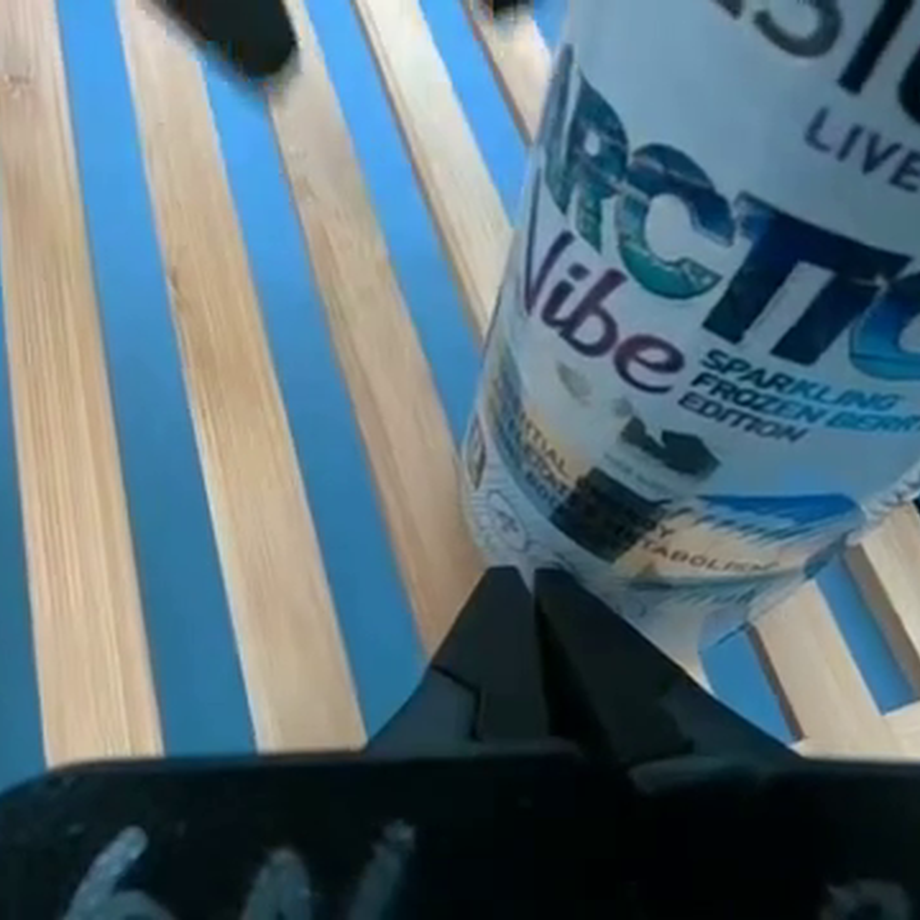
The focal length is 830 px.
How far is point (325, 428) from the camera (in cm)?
14.7
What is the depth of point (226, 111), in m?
0.18
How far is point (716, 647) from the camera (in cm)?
13.6
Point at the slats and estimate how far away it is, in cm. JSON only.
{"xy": [72, 384], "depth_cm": 13.6}
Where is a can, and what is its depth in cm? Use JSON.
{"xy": [785, 307], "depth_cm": 6.2}
